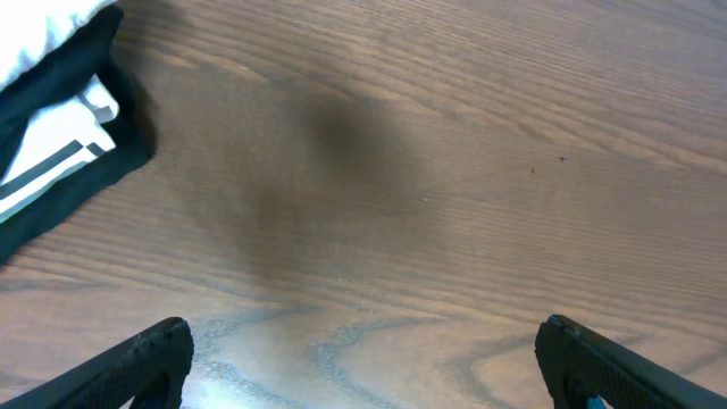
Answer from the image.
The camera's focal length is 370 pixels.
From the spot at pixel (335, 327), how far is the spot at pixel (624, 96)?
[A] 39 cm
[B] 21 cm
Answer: [A] 39 cm
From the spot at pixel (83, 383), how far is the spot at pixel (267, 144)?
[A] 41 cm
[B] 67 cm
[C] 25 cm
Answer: [C] 25 cm
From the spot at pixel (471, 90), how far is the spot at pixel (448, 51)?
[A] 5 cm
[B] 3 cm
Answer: [A] 5 cm
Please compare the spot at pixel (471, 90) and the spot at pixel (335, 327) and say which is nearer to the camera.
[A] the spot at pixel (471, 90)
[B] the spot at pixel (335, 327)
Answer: [B] the spot at pixel (335, 327)
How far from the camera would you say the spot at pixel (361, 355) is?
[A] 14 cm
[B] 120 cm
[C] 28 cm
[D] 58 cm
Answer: [C] 28 cm
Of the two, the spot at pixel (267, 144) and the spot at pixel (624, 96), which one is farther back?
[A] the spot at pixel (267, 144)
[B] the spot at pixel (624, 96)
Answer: [B] the spot at pixel (624, 96)
